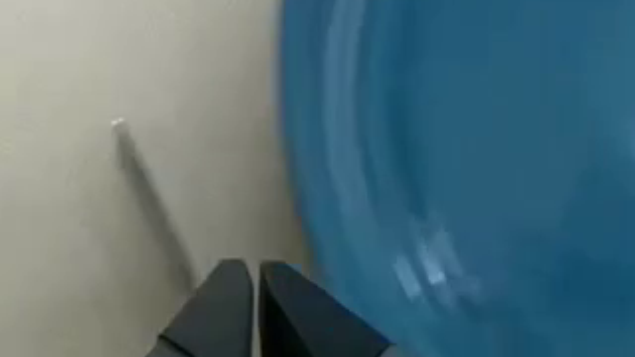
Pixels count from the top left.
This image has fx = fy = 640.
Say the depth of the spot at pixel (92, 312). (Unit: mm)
~144mm
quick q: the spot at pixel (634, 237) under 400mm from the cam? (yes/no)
yes
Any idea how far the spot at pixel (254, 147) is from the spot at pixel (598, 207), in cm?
~9.1cm
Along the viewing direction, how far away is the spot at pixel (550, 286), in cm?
~17.2cm
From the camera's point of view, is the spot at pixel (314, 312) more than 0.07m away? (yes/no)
yes
